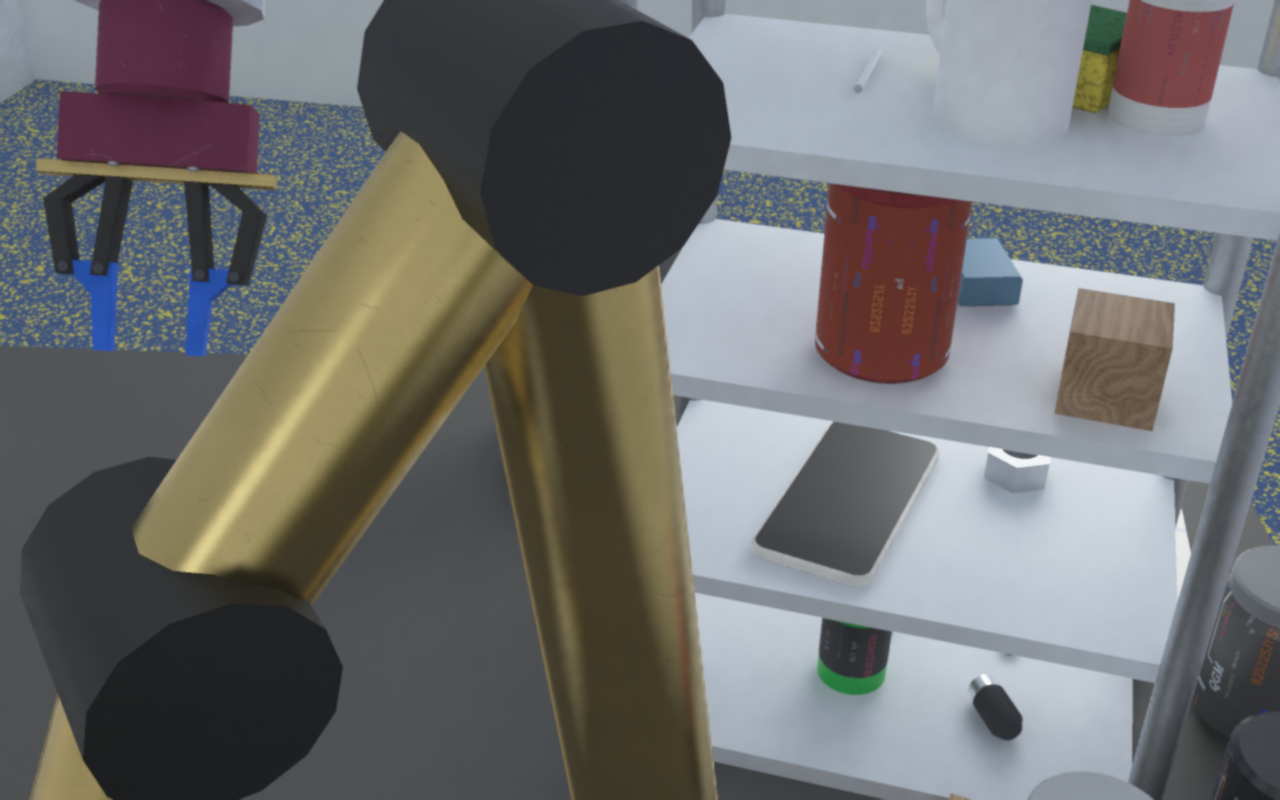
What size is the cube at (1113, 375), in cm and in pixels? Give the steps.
Actual size ≈ 6.7 cm
Endpoints: (1105, 422), (1128, 296)
Apparent size = sqrt((1128 - 1105)^2 + (422 - 296)^2) = 128 px
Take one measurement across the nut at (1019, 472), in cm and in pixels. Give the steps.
Actual size ≈ 3.8 cm
Endpoints: (985, 467), (1046, 477)
Apparent size = sqrt((1046 - 985)^2 + (477 - 467)^2) = 62 px
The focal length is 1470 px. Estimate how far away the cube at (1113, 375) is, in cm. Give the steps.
Distance from the camera = focal length * actual size / apparent size = 1470 * 6.7 / 128 = 76.9 cm
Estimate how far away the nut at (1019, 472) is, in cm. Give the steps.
Distance from the camera = focal length * actual size / apparent size = 1470 * 3.8 / 62 = 90.1 cm
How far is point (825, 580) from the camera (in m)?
0.860
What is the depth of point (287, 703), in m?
0.409
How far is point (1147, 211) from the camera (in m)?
0.674
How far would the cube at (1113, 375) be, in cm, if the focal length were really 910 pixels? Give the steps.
Distance from the camera = focal length * actual size / apparent size = 910 * 6.7 / 128 = 47.6 cm
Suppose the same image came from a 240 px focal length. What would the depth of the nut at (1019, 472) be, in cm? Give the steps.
Distance from the camera = focal length * actual size / apparent size = 240 * 3.8 / 62 = 14.7 cm
